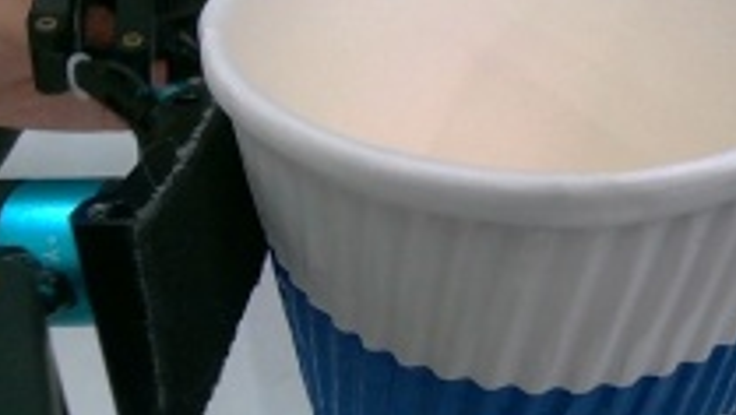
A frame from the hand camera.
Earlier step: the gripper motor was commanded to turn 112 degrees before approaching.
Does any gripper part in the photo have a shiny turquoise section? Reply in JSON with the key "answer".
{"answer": "yes"}
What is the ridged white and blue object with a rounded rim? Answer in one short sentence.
It is a paper cup.
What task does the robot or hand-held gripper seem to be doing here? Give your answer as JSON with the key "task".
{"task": "gripping or handling a paper cup"}
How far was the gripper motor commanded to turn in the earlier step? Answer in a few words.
112 degrees
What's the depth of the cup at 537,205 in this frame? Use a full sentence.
Seen from the camera, the cup at 537,205 lies at a depth of 2.3 inches.
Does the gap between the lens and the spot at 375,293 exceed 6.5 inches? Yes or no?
No.
